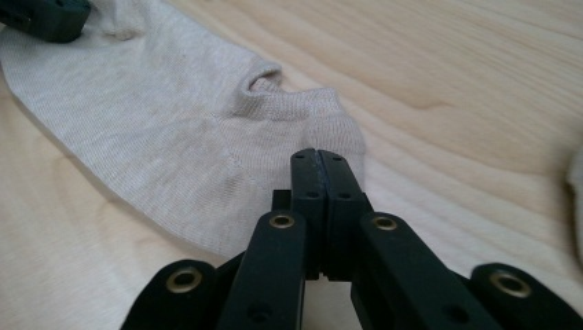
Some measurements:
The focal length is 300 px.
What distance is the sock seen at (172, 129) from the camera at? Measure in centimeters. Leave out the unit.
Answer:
10.6
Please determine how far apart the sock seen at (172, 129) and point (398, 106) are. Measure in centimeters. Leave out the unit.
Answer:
9.6
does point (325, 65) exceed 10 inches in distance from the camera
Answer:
no
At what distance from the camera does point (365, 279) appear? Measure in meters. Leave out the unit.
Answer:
0.070
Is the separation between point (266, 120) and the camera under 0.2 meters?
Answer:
yes
